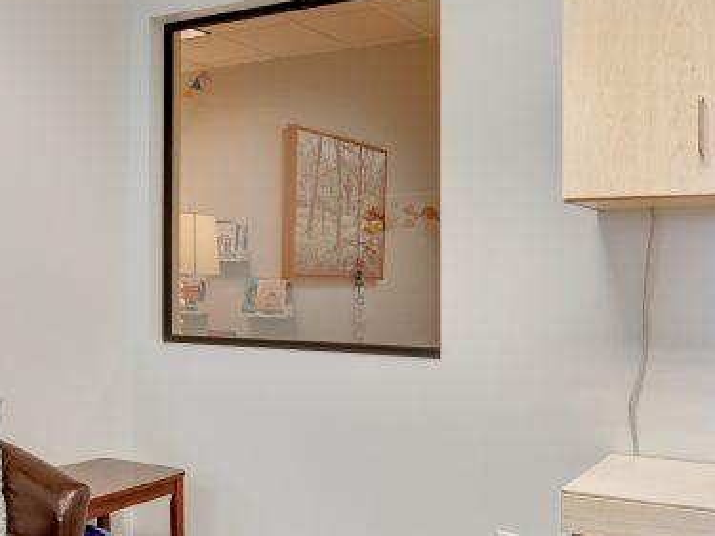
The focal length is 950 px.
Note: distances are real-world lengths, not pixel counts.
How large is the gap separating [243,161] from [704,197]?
1.88 m

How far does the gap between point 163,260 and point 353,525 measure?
1.26 meters

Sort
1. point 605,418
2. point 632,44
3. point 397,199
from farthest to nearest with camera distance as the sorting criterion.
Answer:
point 397,199
point 605,418
point 632,44

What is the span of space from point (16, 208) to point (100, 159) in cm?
46

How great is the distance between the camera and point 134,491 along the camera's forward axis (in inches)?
122

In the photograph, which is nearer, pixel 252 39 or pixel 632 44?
pixel 632 44

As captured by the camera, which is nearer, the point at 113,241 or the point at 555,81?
the point at 555,81

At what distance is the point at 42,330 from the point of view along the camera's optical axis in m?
3.37

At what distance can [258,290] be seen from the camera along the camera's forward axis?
3.60 meters

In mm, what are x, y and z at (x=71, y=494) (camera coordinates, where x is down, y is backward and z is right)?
(615, -2593, -782)

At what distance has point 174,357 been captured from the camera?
364cm

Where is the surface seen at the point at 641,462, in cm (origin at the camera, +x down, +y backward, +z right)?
(53, -266, 77)

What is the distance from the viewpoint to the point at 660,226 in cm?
273

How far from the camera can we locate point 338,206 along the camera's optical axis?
11.4ft

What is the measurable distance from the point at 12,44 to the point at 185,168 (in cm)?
85

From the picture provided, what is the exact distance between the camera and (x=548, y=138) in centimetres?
290

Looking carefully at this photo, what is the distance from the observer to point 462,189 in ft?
10.0

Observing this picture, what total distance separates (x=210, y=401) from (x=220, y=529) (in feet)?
1.52

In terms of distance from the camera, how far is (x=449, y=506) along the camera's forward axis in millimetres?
3079

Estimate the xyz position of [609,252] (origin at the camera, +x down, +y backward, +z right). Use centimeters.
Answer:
(-5, -280, 73)

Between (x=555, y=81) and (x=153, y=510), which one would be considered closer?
(x=555, y=81)

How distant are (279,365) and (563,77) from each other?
4.81 ft

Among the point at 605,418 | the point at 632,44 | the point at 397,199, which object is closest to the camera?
the point at 632,44
